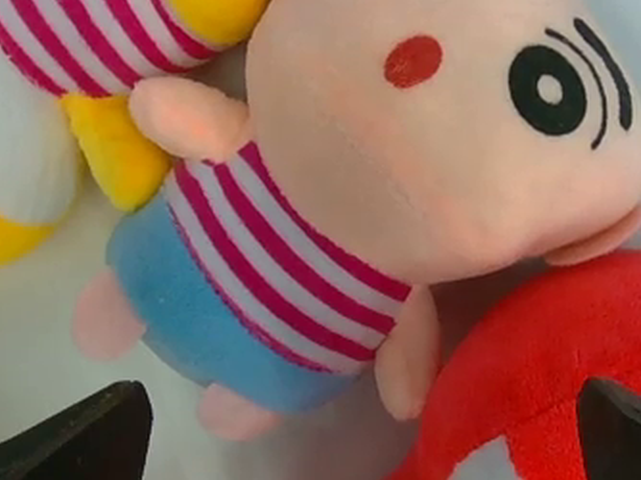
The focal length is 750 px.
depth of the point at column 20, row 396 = 11.8 inches
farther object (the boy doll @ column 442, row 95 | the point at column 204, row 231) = The point at column 204, row 231
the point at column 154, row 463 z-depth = 11.5 inches
